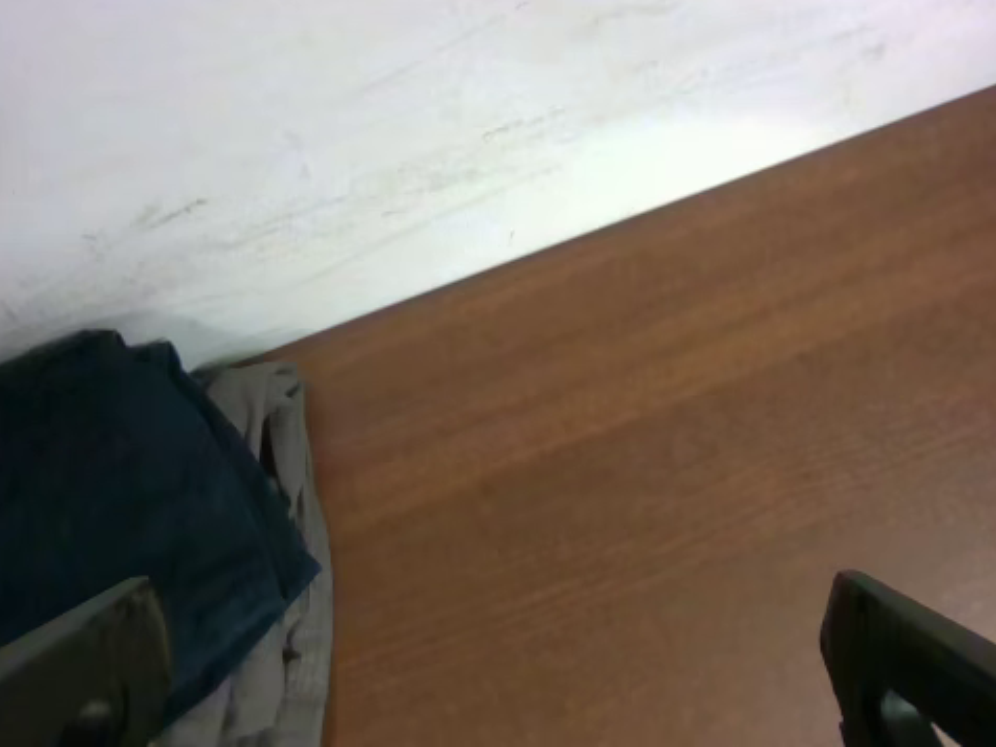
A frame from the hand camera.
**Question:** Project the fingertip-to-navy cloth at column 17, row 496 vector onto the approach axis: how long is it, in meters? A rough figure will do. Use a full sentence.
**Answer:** To be level with the navy cloth at column 17, row 496, the gripper must still advance 0.25 m.

